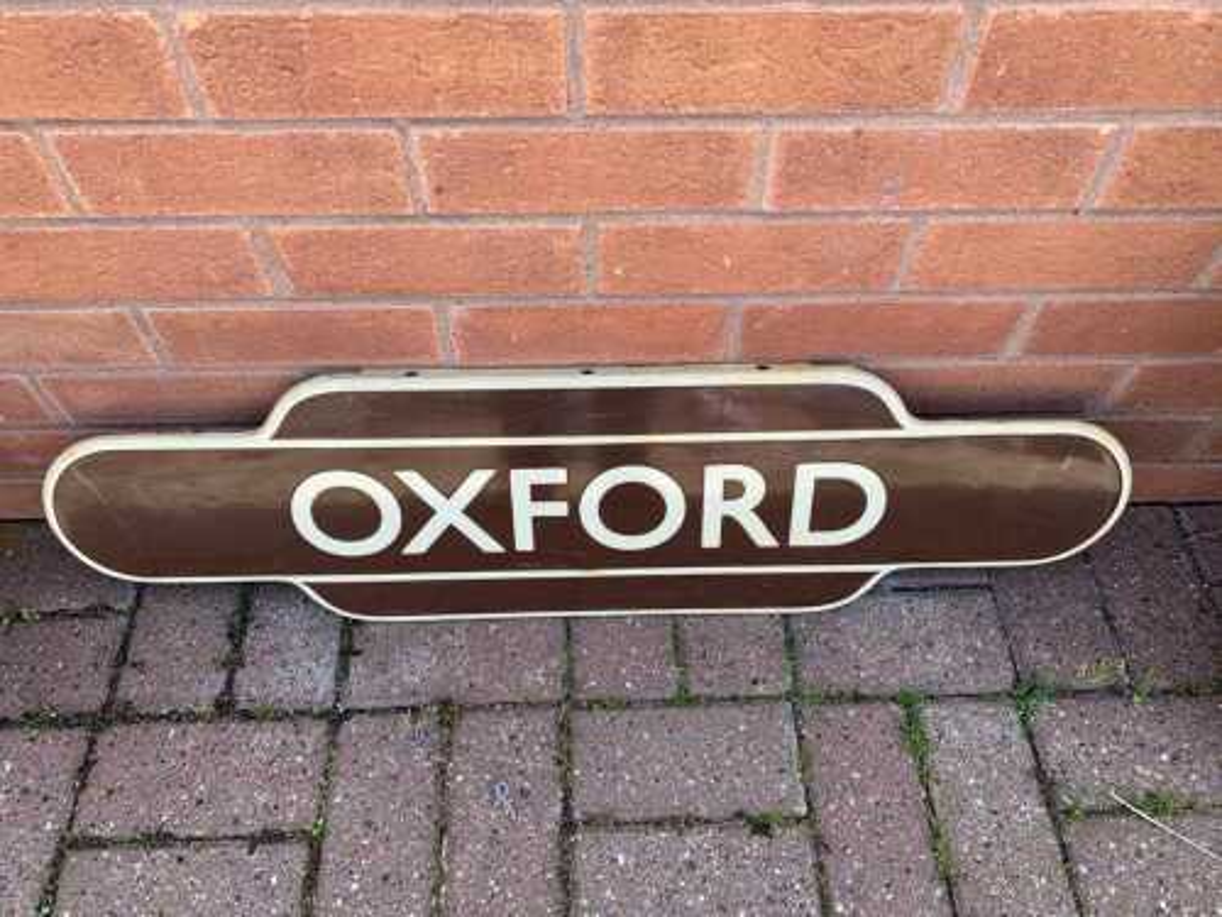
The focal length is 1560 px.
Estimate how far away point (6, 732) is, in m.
1.27
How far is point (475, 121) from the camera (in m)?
1.05
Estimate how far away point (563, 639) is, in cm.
132.5
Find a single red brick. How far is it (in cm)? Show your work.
Position in the image: (380, 64)
Endpoints: (194, 59), (560, 64)
Size in the image = √((560 − 194)² + (64 − 59)²) = 366 px
Physical size ≈ 24.0 cm
Distance from the camera = focal length × physical size / size in the image = 1560 × 24.0 / 366 = 102.3 cm
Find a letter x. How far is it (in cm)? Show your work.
Position in the image: (450, 512)
Endpoints: (397, 475), (504, 548)
Size in the image = √((504 − 397)² + (548 − 475)²) = 130 px
Physical size ≈ 10.4 cm
Distance from the camera = focal length × physical size / size in the image = 1560 × 10.4 / 130 = 124.8 cm
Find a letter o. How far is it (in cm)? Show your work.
Position in the image: (345, 544)
Endpoints: (292, 502), (402, 526)
Size in the image = √((402 − 292)² + (526 − 502)²) = 113 px
Physical size ≈ 9.0 cm
Distance from the camera = focal length × physical size / size in the image = 1560 × 9.0 / 113 = 124.2 cm
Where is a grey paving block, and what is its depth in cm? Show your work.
Position in the image: (204, 778)
Endpoints: (81, 793), (321, 766)
Size in the image = √((321 − 81)² + (793 − 766)²) = 242 px
Physical size ≈ 19.2 cm
Distance from the camera = focal length × physical size / size in the image = 1560 × 19.2 / 242 = 123.8 cm
